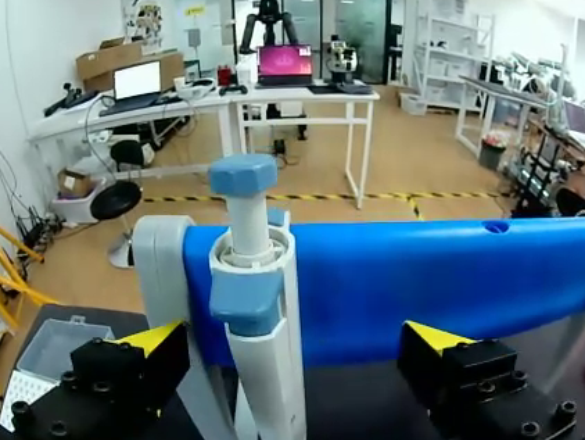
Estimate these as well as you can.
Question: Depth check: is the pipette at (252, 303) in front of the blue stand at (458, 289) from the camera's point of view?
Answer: Yes.

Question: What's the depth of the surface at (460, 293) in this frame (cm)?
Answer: 11.1 cm.

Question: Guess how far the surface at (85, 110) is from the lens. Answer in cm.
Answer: 139.2 cm.

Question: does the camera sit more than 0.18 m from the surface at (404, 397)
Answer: Yes.

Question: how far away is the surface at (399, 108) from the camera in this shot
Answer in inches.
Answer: 149.1 in.

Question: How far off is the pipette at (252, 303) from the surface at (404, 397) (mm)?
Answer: 314 mm.

